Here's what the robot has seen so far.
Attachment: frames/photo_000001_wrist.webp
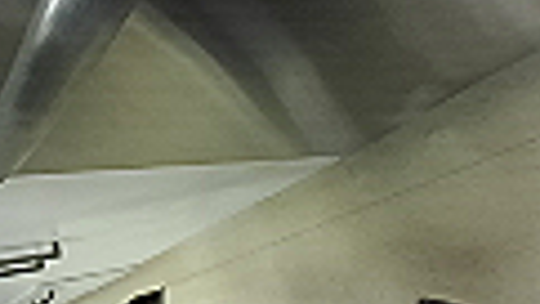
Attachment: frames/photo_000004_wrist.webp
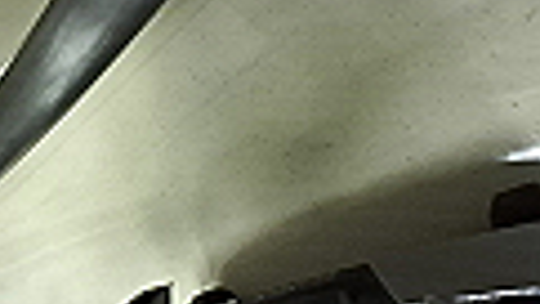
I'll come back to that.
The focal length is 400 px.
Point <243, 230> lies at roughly 84 cm from the camera.
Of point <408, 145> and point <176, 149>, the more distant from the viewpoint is point <176, 149>.
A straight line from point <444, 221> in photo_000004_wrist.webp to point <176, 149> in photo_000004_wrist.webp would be 55 cm long.
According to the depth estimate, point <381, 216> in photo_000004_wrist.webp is 70 cm from the camera.
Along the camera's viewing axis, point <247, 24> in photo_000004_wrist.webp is 75 cm out.
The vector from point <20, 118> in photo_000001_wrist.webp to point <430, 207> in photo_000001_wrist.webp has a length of 78 cm.
